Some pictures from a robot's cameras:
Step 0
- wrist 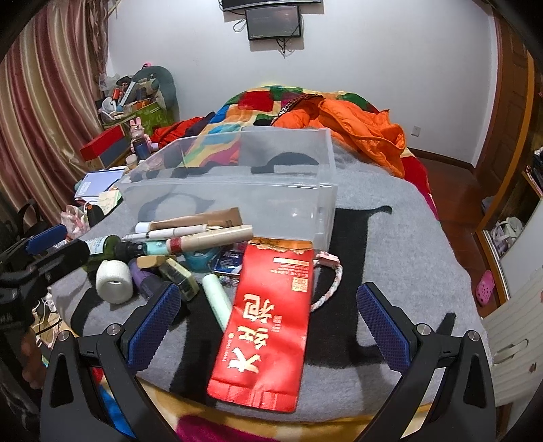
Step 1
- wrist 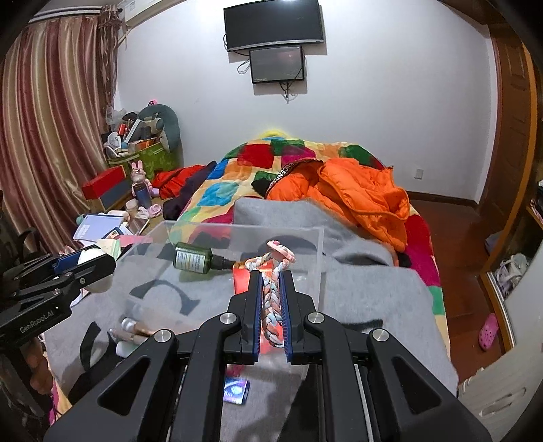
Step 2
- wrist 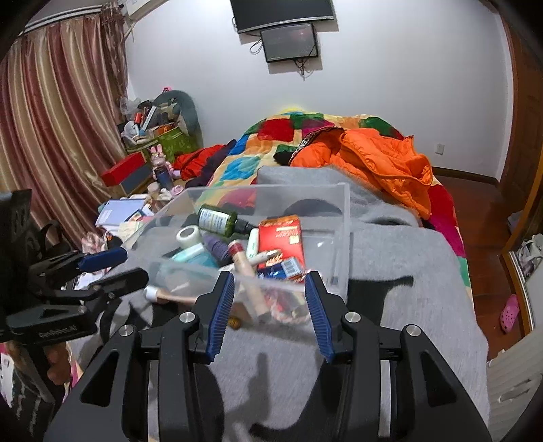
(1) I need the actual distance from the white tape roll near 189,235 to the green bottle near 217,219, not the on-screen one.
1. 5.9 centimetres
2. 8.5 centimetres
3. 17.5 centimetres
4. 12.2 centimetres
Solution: 1.
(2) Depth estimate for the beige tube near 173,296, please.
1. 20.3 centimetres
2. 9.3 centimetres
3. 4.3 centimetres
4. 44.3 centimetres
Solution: 1.
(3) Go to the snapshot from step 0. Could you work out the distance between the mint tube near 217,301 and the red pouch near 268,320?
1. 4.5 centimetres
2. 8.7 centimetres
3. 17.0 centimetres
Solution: 1.
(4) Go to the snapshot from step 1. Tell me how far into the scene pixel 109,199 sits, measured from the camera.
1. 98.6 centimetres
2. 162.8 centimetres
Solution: 1.
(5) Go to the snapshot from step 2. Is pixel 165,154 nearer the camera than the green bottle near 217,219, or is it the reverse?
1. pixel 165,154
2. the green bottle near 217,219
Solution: 2.
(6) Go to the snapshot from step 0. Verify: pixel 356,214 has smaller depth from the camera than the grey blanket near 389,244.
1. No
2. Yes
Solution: 1.
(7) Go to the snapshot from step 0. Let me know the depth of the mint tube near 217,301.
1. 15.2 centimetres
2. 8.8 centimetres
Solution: 1.
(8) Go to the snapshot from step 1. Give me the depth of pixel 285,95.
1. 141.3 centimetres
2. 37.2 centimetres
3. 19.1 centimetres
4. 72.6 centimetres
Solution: 1.
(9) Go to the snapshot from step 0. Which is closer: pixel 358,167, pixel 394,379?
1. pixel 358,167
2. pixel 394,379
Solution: 2.
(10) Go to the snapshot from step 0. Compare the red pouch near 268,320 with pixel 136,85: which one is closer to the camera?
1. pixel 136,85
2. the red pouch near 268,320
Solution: 2.
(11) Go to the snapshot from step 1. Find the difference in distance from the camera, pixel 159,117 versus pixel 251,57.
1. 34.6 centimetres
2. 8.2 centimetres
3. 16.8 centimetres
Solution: 1.
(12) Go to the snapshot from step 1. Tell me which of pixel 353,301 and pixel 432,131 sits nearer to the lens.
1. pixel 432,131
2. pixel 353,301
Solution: 2.
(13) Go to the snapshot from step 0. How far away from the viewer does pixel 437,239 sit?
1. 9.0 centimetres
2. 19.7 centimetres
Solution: 2.
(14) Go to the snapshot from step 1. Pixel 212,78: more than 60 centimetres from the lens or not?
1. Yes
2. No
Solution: 1.
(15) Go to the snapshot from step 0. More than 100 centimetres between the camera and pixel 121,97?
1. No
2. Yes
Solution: 2.
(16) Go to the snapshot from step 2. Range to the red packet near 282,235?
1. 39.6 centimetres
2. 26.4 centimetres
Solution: 2.
